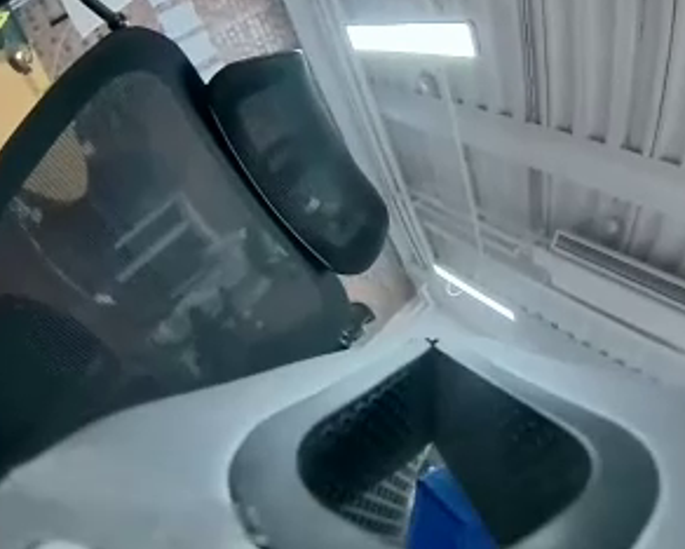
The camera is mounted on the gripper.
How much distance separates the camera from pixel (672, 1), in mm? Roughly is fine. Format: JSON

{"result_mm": 784}

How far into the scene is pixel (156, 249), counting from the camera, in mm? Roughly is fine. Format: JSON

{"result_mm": 384}

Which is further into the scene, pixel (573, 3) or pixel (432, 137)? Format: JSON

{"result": "pixel (432, 137)"}

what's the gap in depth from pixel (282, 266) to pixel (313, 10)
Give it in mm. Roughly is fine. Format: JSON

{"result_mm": 1825}

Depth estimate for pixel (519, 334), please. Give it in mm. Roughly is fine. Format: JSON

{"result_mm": 3666}

